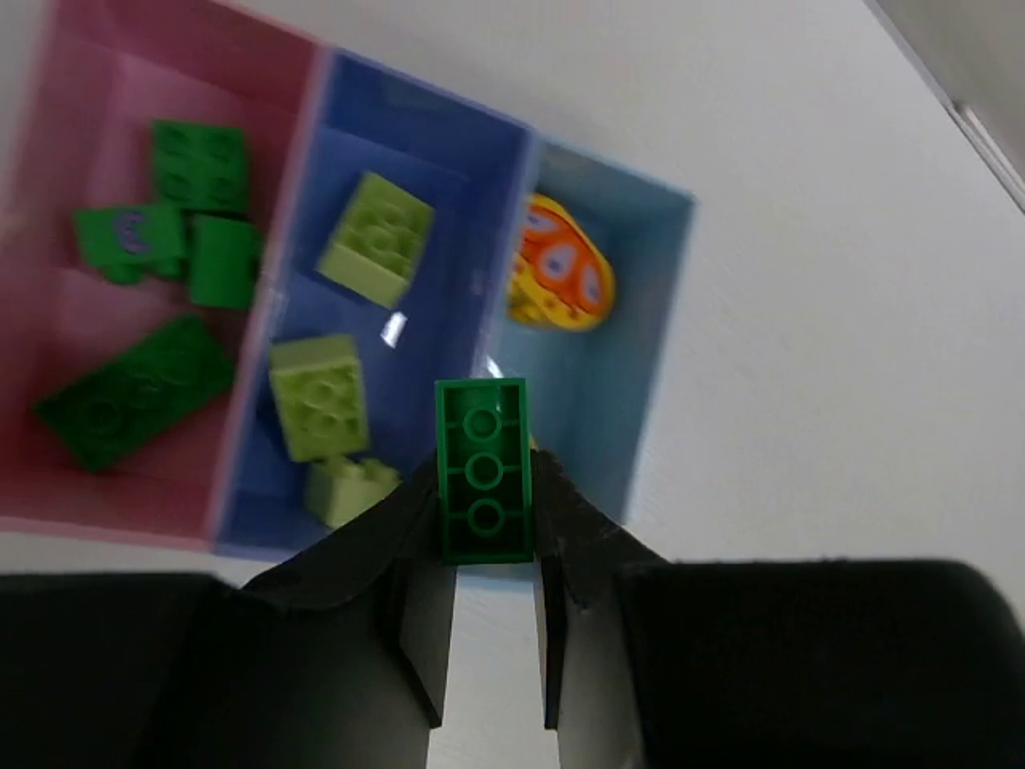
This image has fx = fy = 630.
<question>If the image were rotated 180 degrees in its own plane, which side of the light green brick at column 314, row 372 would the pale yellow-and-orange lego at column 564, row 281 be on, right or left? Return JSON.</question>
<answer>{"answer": "left"}</answer>
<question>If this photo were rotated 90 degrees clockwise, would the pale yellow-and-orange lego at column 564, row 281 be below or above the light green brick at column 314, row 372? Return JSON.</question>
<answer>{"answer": "below"}</answer>
